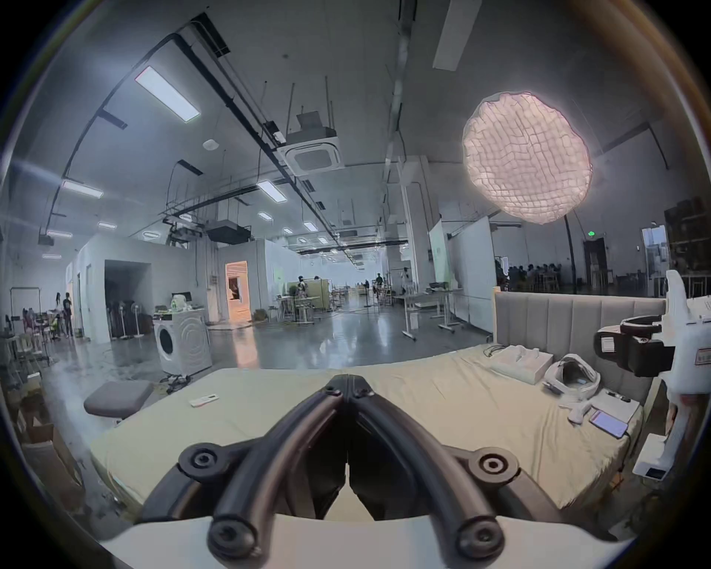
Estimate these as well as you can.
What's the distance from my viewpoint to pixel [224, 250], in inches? 271.7
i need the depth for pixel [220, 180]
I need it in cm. 550.2
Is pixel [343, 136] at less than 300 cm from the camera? No.
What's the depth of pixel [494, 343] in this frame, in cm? 121.8
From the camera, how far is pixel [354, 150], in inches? 221.4
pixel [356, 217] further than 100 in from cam Yes.
